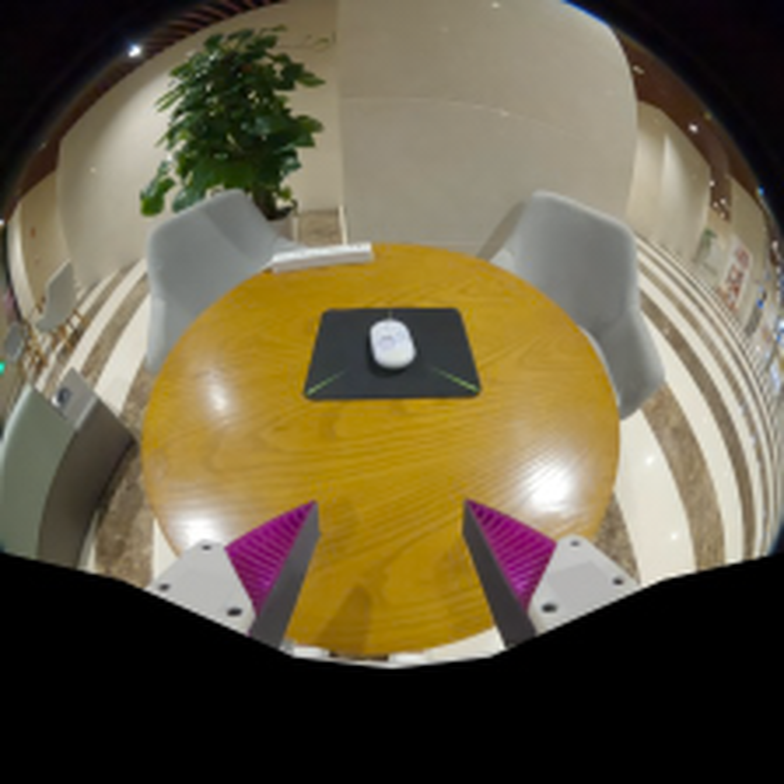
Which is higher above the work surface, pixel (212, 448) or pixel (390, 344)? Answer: pixel (390, 344)
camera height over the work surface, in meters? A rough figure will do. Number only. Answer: 0.33
